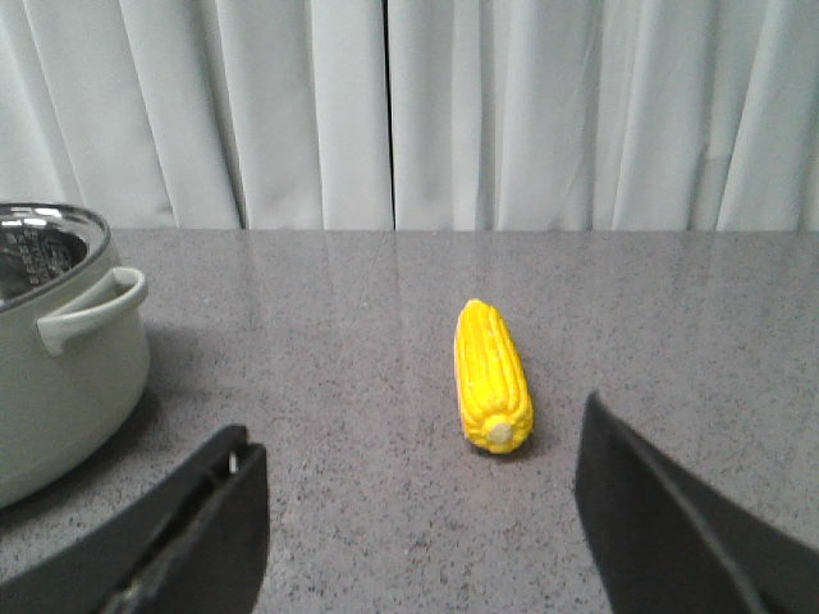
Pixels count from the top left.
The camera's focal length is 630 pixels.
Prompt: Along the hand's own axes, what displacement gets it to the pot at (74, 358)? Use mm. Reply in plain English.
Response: The gripper should go 201 mm to the left, 98 mm down and 239 mm forward.

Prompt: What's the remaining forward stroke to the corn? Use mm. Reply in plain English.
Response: About 260 mm, forward only.

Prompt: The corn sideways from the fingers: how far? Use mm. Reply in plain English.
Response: Roughly 51 mm to the right for the corn.

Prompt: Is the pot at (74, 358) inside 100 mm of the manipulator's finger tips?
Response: Nope.

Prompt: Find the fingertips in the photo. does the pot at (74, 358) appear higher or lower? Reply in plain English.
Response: The pot at (74, 358) is higher in the photo.

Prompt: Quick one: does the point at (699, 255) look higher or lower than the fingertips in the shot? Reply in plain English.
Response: In the shot, the point at (699, 255) appears higher than the fingertips.

